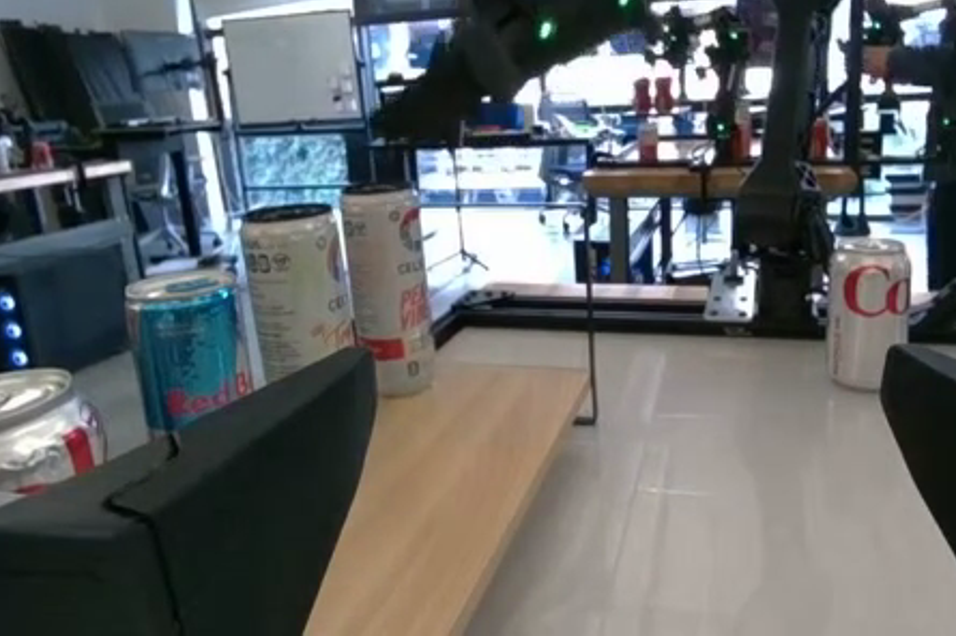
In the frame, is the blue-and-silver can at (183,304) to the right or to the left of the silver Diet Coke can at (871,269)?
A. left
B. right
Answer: A
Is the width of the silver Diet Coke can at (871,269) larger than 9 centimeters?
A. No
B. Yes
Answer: A
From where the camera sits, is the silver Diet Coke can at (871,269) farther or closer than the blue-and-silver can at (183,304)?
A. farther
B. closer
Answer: A
